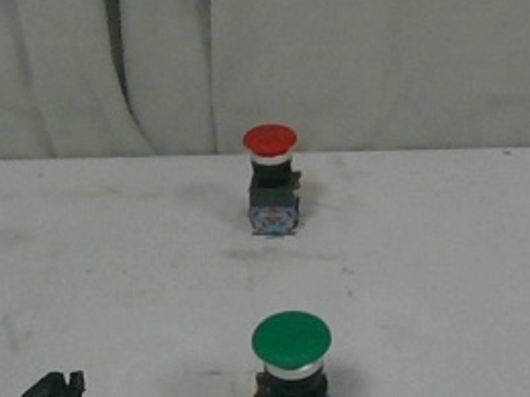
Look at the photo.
Q1. Is the green button located at 293,338 supposed to come closer to the camera or go farther from the camera to get to the red-capped button located at 265,142?
A1. farther

Q2. Is the green button located at 293,338 less than 9.1 centimeters wide?
A2. yes

Q3. Image question: is the red-capped button located at 265,142 up or down from the green button located at 293,338?
A3. up

